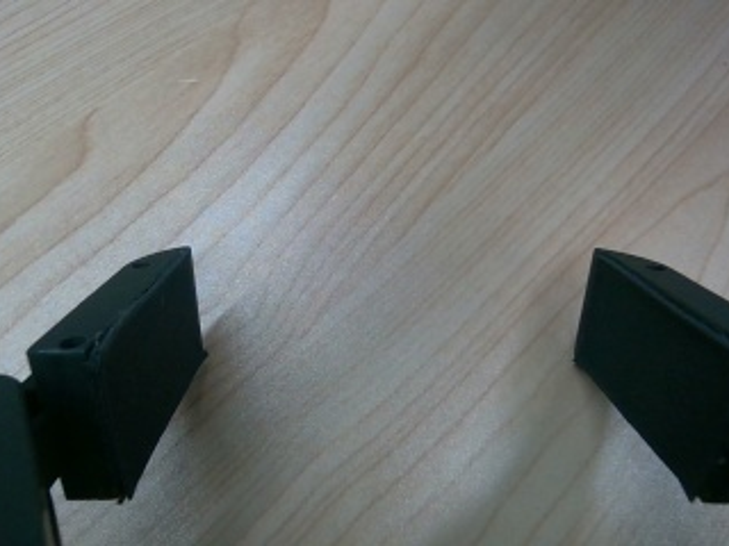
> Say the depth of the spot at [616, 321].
~82 mm
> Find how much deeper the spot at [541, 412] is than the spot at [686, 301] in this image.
~28 mm
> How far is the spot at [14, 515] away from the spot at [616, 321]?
~83 mm
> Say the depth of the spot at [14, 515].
~41 mm
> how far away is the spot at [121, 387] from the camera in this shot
~62 mm
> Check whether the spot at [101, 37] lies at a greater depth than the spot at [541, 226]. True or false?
true
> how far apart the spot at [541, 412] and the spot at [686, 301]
~38 mm
